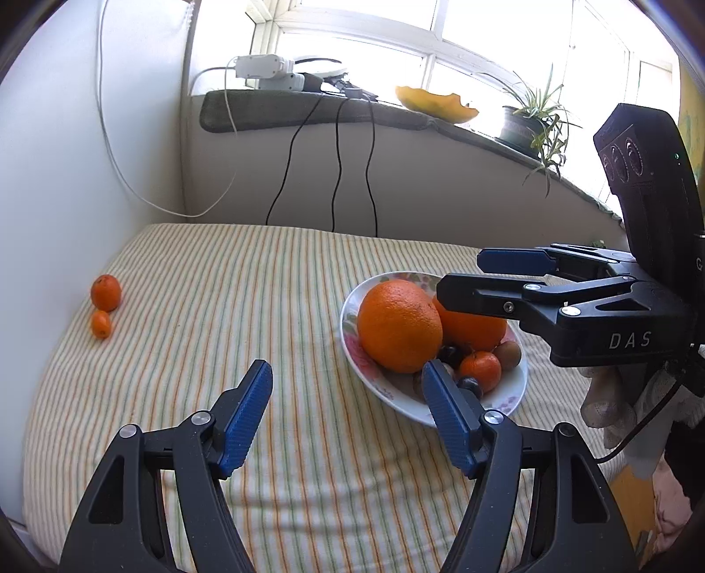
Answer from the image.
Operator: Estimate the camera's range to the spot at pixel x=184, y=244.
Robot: 30.5 centimetres
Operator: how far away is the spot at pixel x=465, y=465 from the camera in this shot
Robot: 5.7 centimetres
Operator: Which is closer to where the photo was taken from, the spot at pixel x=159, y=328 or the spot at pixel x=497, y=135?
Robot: the spot at pixel x=159, y=328
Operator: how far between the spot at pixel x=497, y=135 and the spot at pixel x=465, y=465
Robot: 77.9 centimetres
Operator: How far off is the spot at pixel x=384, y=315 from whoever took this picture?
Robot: 18.3 centimetres
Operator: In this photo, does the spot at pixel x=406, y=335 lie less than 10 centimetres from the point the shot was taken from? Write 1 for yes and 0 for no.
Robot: 0
